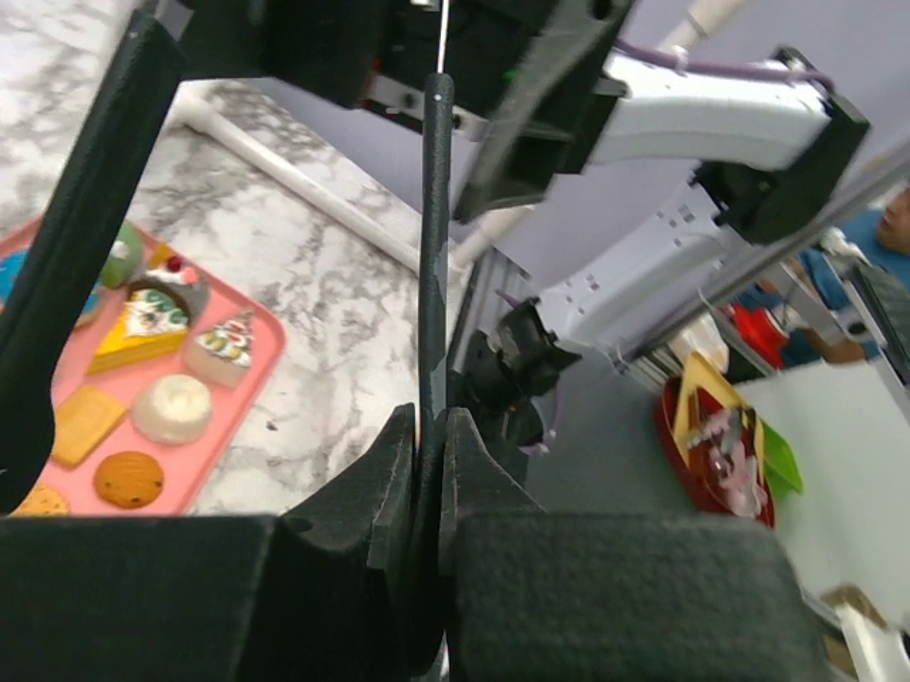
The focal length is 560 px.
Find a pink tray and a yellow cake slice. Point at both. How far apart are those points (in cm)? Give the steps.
Pink tray: at (188, 465), depth ~ 42.3 cm
Yellow cake slice: at (152, 323), depth ~ 42.5 cm
Gap in the image plane ~ 11.2 cm
Depth gap = 42.5 - 42.3 = 0.2 cm
Total distance = sqrt(gap in the image plane**2 + depth gap**2) = sqrt(11.2**2 + 0.2**2) = 11.2 cm
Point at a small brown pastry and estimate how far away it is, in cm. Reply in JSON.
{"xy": [128, 476], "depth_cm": 38.7}
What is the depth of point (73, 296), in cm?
11.4
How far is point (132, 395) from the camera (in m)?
0.42
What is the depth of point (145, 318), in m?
0.42
